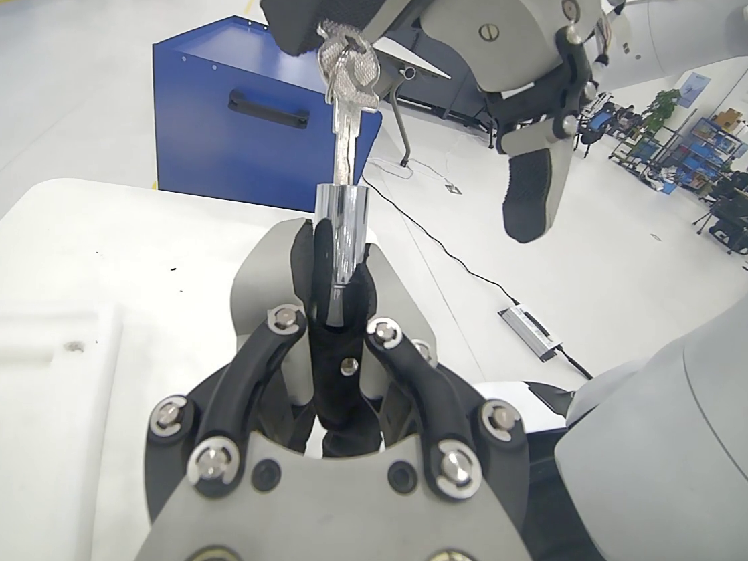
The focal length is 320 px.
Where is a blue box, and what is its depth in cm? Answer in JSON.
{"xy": [243, 114], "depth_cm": 57.6}
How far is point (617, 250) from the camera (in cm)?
281.9
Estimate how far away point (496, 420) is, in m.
0.070
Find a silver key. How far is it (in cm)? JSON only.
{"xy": [347, 57], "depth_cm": 10.7}
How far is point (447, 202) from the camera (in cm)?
245.5
